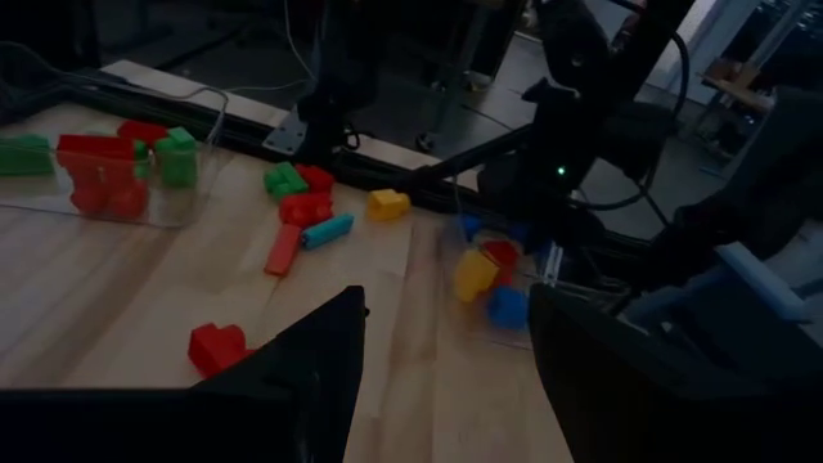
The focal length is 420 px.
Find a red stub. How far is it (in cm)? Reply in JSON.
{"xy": [315, 175], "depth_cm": 57.7}
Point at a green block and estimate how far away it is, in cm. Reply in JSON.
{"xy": [23, 149], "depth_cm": 44.8}
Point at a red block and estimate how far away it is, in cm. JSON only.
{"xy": [287, 242], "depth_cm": 48.4}
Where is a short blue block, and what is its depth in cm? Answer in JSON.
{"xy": [322, 233], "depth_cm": 50.6}
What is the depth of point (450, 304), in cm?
50.6
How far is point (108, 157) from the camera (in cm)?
41.8
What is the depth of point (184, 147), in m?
0.490
